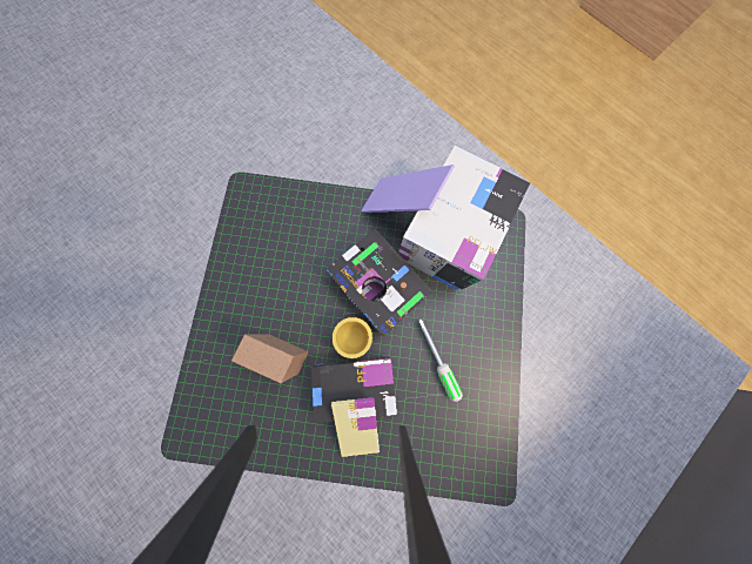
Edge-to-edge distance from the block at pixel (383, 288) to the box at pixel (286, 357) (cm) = 9.2
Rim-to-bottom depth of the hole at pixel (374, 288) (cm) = 3.9
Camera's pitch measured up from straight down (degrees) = 11
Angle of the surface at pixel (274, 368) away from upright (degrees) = 90
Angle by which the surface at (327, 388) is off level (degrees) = 0
